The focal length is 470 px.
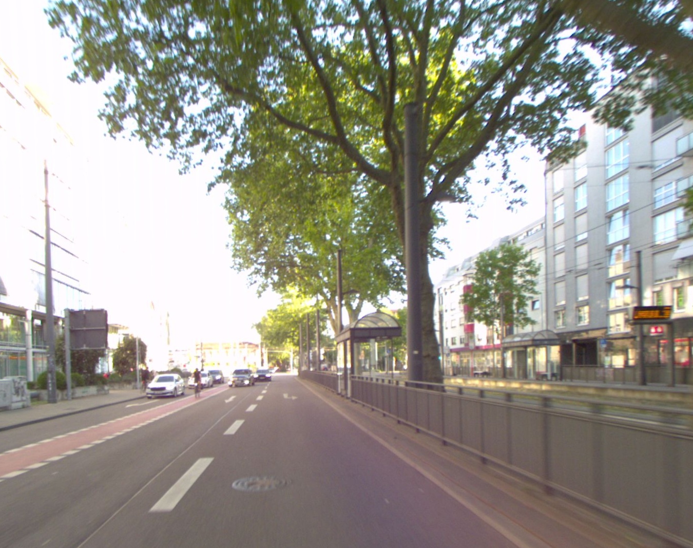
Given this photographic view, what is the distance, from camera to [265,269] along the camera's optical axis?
139 ft

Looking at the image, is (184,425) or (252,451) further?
(184,425)

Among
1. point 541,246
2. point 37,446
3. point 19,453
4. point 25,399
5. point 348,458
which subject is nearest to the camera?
point 348,458

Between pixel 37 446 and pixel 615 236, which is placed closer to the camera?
pixel 37 446

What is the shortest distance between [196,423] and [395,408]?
699cm

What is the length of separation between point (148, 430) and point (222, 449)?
4613mm

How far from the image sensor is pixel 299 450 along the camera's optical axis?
8.88 meters

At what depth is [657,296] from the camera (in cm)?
3944

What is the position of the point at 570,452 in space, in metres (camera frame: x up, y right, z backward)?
(-1.52, 1.87, -4.06)

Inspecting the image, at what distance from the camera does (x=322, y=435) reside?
10572 millimetres

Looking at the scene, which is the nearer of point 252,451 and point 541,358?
point 252,451

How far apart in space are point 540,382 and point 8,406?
26778 mm

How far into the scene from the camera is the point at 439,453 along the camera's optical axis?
719 centimetres

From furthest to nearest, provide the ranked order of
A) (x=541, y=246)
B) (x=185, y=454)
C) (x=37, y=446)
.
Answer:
1. (x=541, y=246)
2. (x=37, y=446)
3. (x=185, y=454)

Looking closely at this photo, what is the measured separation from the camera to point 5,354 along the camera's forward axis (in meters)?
32.5

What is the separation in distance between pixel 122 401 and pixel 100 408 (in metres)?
3.43

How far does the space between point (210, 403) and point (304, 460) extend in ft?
48.8

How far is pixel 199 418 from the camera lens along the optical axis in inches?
586

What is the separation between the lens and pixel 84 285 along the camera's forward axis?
146 ft

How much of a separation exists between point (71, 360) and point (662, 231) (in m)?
42.4

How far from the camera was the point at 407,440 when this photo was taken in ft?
28.2

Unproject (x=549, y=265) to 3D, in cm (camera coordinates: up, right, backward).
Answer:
(33, 2039, -5321)

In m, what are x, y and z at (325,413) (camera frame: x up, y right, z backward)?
(-4.69, -0.77, -15.39)
